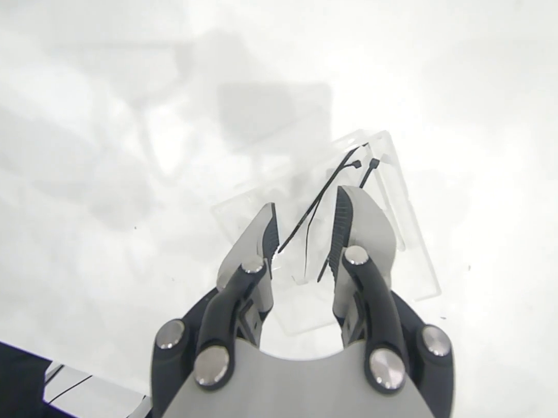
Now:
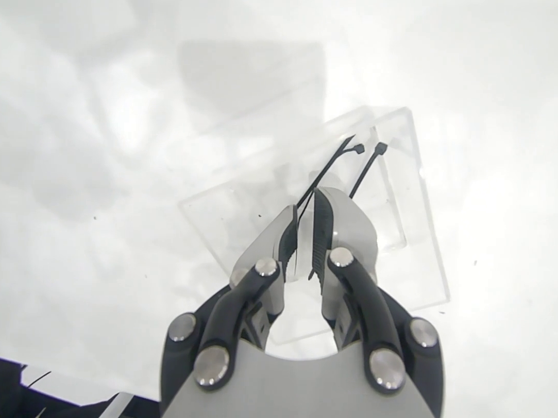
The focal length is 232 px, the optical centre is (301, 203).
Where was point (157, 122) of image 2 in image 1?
[192, 148]
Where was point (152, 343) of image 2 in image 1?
hidden
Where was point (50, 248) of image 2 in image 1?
[97, 255]
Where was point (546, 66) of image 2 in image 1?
[511, 91]
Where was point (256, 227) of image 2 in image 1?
hidden
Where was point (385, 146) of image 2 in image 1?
[377, 161]
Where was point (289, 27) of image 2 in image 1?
[297, 72]
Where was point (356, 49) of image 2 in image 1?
[351, 86]
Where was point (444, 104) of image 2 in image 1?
[427, 125]
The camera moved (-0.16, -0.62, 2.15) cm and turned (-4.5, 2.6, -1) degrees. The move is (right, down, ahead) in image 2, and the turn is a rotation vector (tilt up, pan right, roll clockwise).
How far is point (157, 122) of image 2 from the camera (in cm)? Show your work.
Same point in image 1: (192, 148)
Lens distortion: small
With the camera's turn undone = (192, 148) rotated by (4.5, -2.6, 1) degrees = (177, 125)
Shift in x = 177 - 157 = 20 px
Pixels from centre = 177 - 301 = -124 px
Depth = (focal length * move right - pixels from centre * move ahead) / shift = (232 * (-0.16) - (-124) * 2.15) / 20 = (-37.12 - (-266.6)) / 20 = 229.48 / 20 = 11.5 cm
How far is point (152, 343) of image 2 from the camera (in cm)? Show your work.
Same point in image 1: hidden, so can't triangulate
Depth by eye ~ 19.1 cm
